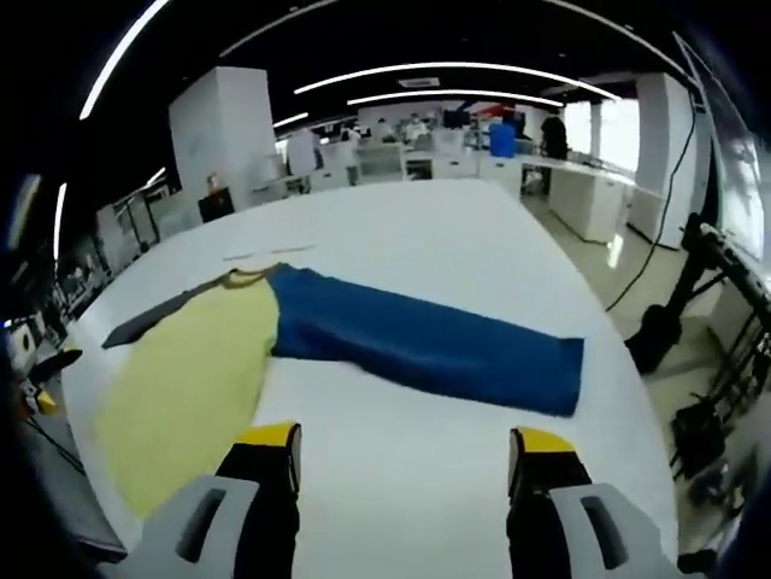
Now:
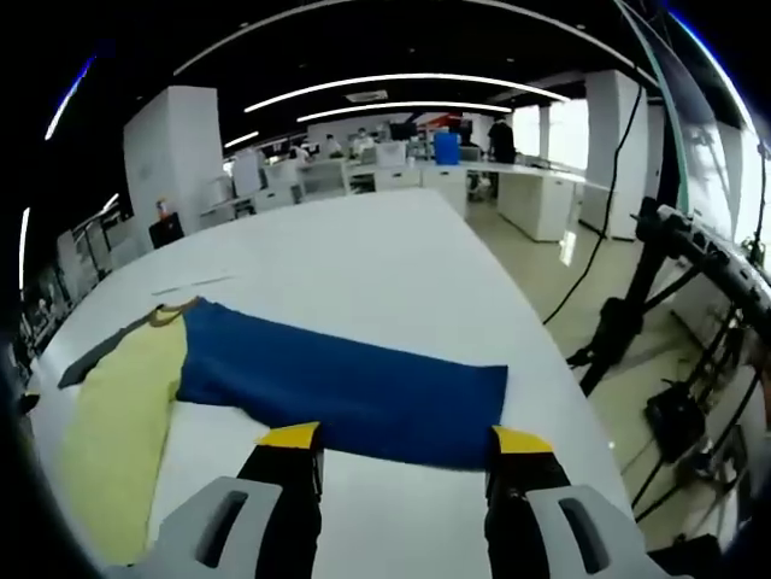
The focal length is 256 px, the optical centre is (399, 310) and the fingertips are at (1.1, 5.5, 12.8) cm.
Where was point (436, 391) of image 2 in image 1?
[527, 354]
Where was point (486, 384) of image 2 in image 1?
[565, 353]
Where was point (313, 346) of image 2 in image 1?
[413, 310]
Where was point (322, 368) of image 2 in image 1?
[426, 329]
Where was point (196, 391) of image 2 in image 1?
[297, 347]
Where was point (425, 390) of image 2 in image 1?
[518, 352]
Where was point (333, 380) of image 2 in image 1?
[438, 339]
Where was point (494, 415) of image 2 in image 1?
[573, 381]
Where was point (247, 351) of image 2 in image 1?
[350, 312]
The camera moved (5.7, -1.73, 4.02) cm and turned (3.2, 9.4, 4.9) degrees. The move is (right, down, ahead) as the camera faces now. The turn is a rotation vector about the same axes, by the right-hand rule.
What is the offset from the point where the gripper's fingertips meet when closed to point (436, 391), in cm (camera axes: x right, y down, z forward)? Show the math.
Match in image 1: (527, 354)
Lens distortion: too large to triangulate
Estimated depth ≈ 18.4 cm
Right of the camera ≈ 2.8 cm
Down from the camera ≈ 6.0 cm
From the fingertips = (right, down, depth) - fingertips = (2.8, 6.0, 18.4) - (1.1, 5.5, 12.8) = (1.7, 0.5, 5.6) cm
Between the fingers? no
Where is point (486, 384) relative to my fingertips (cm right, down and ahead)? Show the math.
Match in image 1: (565, 353)
Lens distortion: large, but it mostly cancels out here
Corrected for the turn = (565, 353) rotated by (-3.2, -9.4, -4.9) degrees = (515, 352)
Shift in y = 352 - 384 = -32 px
Pixels from centre = 352 - 310 = 42 px
Depth = (focal length * move down - pixels from centre * move ahead) / shift = (256 * (-1.73) - 42 * 4.02) / (-32) = (-442.88 - 168.84) / (-32) = -611.72 / (-32) = 19.1 cm
Right of the camera ≈ 6.9 cm
Down from the camera ≈ 5.9 cm
From the fingertips = (right, down, depth) - fingertips = (6.9, 5.9, 19.1) - (1.1, 5.5, 12.8) = (5.8, 0.4, 6.3) cm
Between the fingers? no
